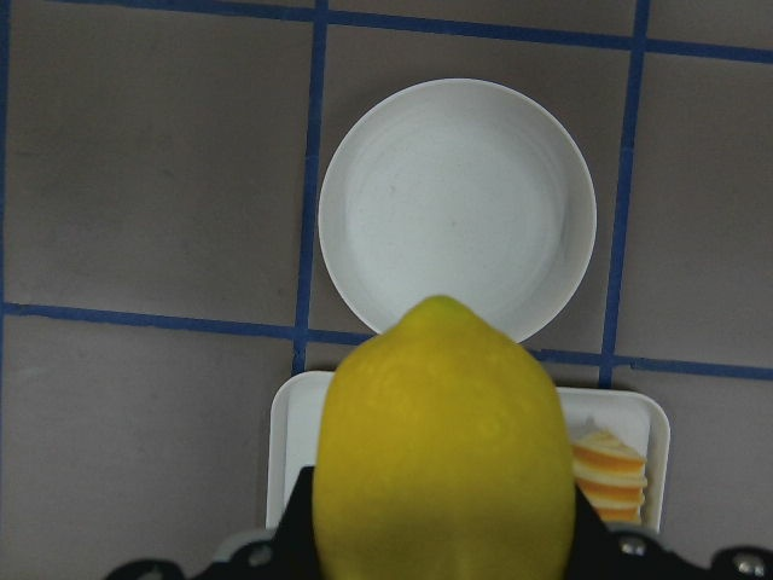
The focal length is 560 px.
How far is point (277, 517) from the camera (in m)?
0.445
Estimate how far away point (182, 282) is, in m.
0.433
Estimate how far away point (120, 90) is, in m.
0.422
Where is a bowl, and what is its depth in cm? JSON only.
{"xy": [457, 192], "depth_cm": 42.2}
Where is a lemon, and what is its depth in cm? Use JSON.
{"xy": [443, 482], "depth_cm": 11.3}
